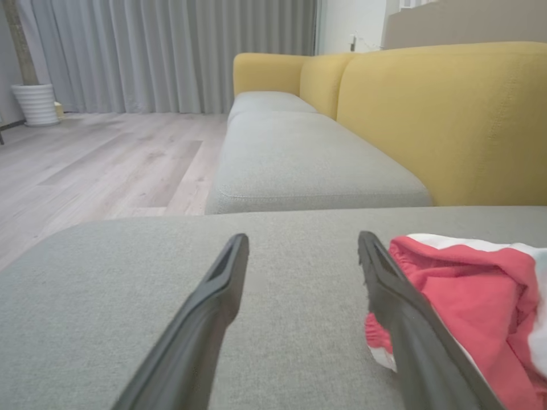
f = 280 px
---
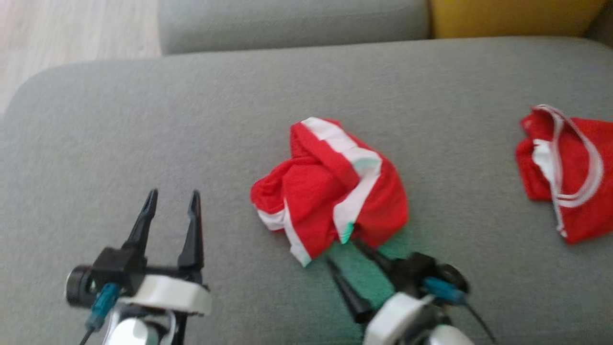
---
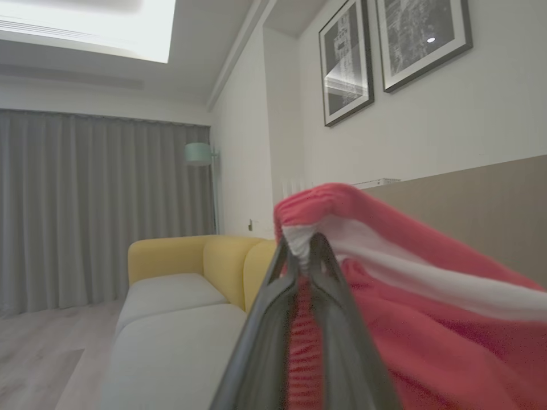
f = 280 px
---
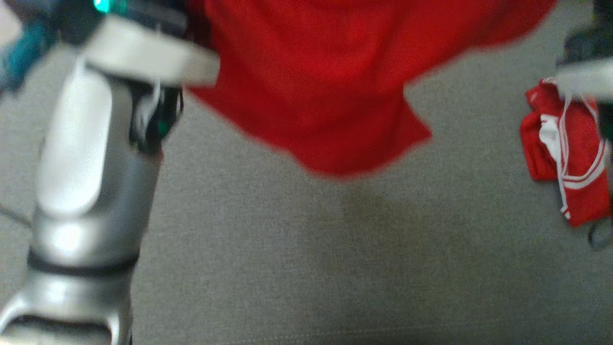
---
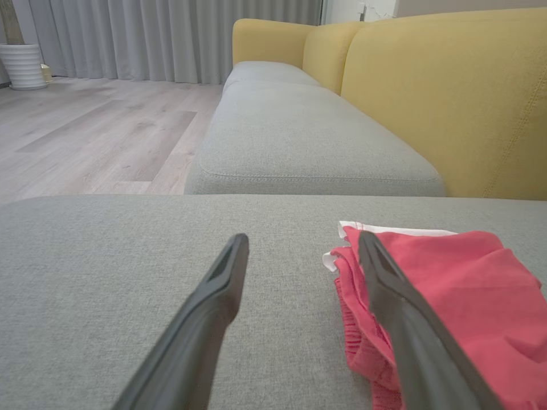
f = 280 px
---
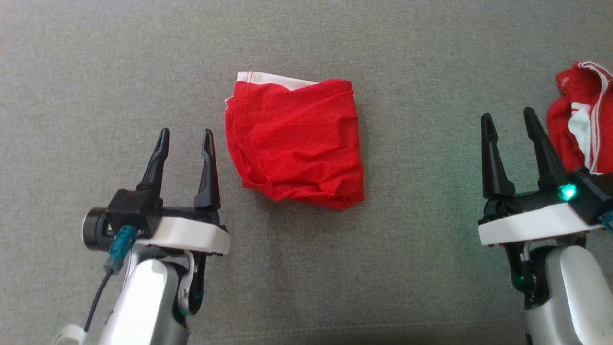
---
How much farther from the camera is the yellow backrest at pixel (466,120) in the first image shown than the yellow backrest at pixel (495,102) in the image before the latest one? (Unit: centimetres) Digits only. 10.2
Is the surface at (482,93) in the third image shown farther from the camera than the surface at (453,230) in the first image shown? Yes
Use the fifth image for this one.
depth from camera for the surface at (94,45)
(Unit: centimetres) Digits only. 321.2
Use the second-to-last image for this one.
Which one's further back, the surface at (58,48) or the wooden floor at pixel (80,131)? surface at (58,48)
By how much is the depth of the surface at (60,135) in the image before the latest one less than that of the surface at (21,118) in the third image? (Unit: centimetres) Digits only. 140.3
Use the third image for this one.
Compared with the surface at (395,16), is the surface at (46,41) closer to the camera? No
